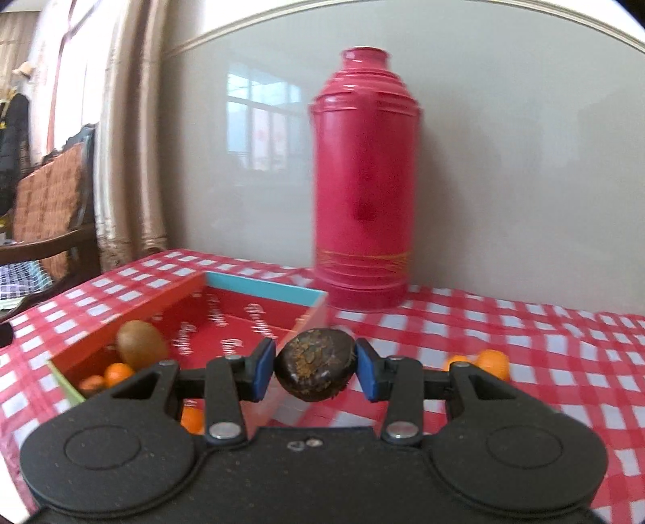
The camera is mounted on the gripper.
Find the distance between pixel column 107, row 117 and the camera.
Roughly 53.3 centimetres.
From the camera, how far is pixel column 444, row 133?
About 41.6 centimetres.
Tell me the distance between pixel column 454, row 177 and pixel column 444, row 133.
Somewhere around 7.5 centimetres.
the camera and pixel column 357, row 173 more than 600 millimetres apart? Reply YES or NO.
NO
